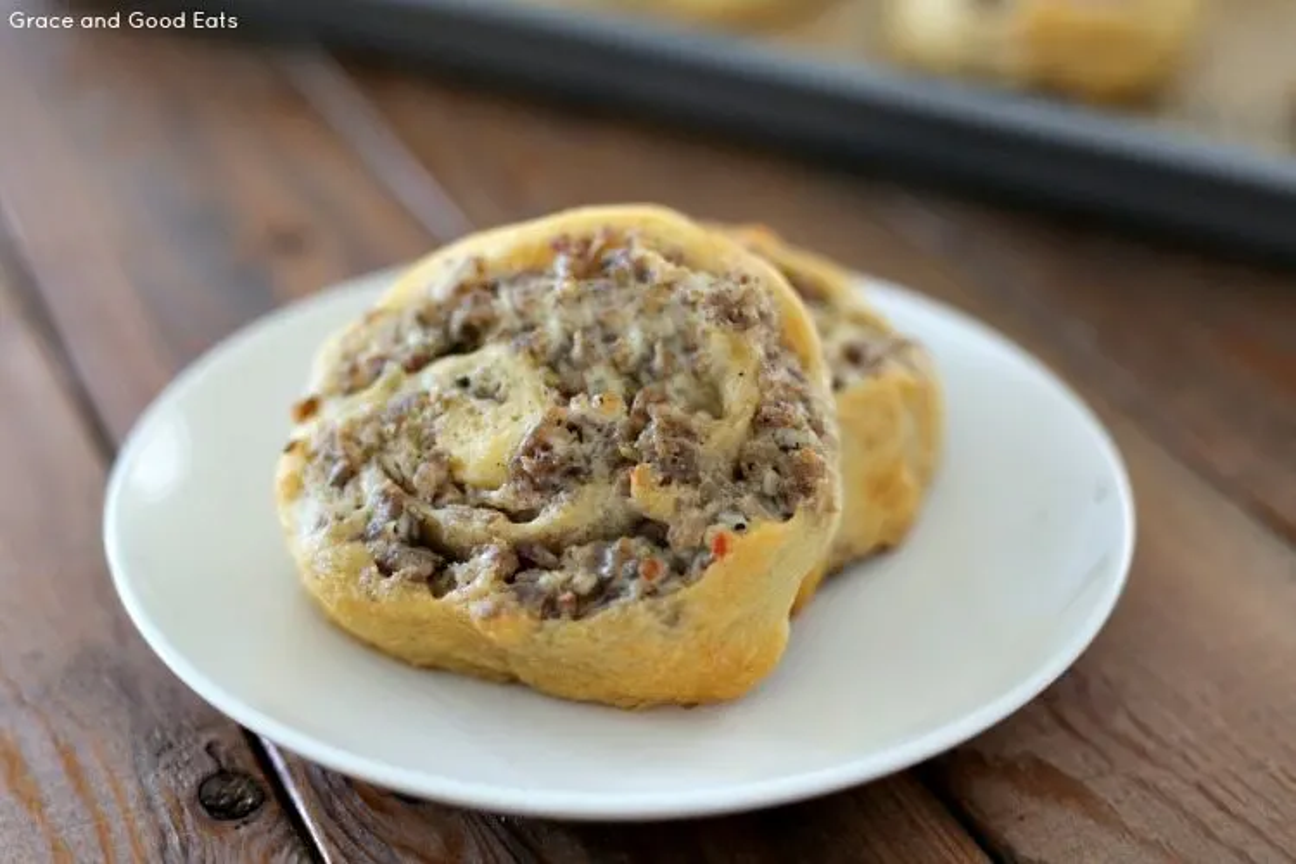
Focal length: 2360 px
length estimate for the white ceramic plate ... 16.2 cm
